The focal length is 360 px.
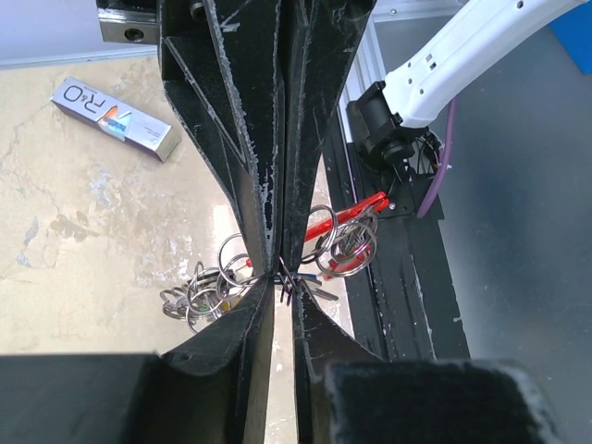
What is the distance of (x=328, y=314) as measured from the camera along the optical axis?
0.342ft

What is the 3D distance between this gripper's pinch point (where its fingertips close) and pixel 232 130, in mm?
67

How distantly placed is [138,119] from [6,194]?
0.230 m

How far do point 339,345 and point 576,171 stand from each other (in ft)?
2.162

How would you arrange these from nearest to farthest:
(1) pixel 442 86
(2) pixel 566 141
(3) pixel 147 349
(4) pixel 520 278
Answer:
(1) pixel 442 86
(3) pixel 147 349
(4) pixel 520 278
(2) pixel 566 141

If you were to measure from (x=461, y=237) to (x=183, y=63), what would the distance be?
0.510 m

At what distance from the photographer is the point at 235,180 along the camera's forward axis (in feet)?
0.394

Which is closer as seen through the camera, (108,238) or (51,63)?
(108,238)

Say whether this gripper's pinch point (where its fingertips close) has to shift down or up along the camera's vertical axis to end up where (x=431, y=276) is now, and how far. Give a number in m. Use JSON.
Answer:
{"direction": "down", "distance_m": 0.049}

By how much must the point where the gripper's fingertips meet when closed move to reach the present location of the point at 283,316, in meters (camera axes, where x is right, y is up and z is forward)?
(-0.017, -0.104, 0.355)

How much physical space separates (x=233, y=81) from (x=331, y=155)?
1.634 feet

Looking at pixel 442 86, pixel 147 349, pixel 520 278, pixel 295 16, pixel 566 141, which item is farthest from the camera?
pixel 566 141

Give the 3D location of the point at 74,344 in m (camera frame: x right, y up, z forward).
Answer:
(-0.308, -0.162, 0.483)

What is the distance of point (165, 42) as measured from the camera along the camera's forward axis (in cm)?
11.0

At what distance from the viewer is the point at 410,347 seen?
0.493 meters

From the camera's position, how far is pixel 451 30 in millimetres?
343

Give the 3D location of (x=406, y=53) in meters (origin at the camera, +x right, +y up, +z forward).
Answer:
(0.182, 0.298, 0.622)

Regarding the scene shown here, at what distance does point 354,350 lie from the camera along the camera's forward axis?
0.080 meters

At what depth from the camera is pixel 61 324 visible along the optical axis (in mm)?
489

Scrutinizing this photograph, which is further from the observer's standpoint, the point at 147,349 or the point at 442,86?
the point at 147,349

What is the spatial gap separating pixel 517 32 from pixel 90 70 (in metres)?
0.619

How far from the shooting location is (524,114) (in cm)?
59.4

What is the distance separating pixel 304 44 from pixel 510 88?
2.154 ft

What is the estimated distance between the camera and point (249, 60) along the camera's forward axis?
8.3 centimetres

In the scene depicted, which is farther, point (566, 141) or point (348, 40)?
point (566, 141)

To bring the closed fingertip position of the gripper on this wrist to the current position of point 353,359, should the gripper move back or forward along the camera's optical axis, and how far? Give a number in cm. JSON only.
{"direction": "back", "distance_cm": 7.3}

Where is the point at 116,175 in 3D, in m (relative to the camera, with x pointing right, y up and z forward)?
(-0.284, 0.076, 0.548)
